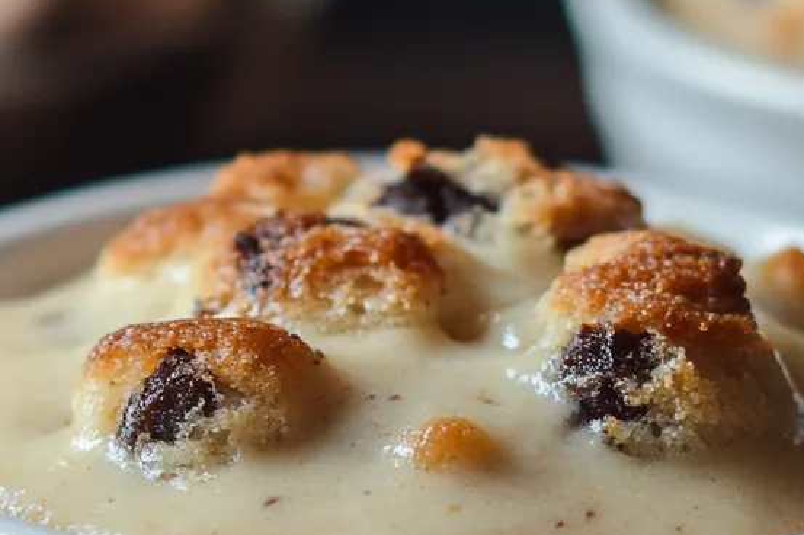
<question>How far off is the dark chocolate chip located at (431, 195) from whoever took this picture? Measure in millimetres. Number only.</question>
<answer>275</answer>
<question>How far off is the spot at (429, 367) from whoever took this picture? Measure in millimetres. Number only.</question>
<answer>256</answer>
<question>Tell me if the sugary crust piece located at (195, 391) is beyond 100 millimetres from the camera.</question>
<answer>Yep</answer>
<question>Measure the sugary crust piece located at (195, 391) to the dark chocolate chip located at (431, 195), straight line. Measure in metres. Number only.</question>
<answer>0.037</answer>
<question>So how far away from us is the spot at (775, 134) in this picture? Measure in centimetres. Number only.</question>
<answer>33.2</answer>
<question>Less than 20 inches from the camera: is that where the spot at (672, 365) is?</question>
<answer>Yep</answer>
